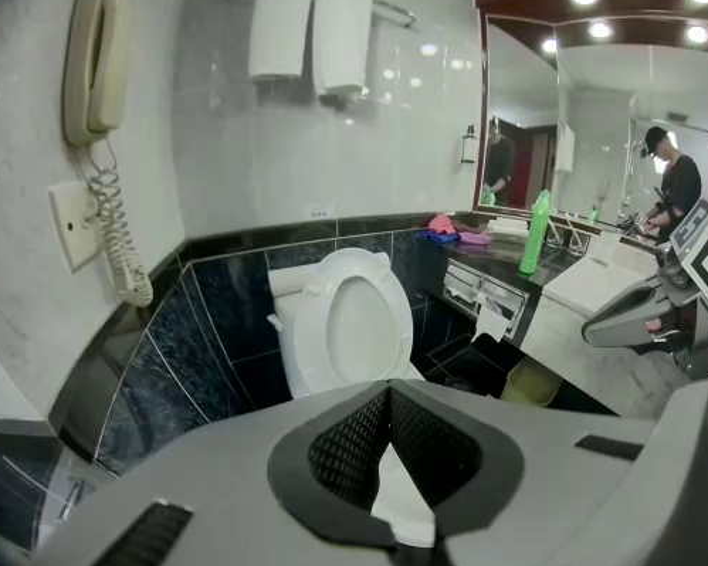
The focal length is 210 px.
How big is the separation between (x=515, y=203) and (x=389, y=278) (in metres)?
0.953

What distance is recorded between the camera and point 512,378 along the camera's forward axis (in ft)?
2.543

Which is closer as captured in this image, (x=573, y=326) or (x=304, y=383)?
(x=573, y=326)

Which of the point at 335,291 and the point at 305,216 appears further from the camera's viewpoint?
the point at 305,216

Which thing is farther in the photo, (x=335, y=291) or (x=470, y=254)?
(x=470, y=254)

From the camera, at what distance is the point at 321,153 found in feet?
1.940

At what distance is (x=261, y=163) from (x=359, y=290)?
45.0 centimetres

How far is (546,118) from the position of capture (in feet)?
2.434

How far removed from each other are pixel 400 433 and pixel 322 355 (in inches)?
18.29

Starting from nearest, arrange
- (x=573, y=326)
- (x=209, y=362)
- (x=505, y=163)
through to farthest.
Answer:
(x=573, y=326) < (x=209, y=362) < (x=505, y=163)

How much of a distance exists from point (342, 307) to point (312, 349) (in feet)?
0.448

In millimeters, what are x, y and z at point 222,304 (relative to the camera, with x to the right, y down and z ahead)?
(-434, 71, 664)

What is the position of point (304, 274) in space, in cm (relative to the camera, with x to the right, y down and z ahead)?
(-15.7, -2.6, 67.8)

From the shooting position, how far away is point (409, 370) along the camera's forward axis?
0.742m

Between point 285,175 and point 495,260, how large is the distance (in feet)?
2.323

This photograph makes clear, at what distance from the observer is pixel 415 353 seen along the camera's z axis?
4.020ft

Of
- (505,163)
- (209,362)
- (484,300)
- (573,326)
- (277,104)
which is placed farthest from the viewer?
(505,163)

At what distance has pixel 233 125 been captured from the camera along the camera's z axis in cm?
46.7

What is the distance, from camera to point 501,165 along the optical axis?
2.791ft

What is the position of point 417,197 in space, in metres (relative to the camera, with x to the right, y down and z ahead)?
(0.250, -0.343, 0.792)

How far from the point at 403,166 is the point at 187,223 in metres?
0.723

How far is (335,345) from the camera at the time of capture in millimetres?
599

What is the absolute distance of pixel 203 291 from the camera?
2.041 feet
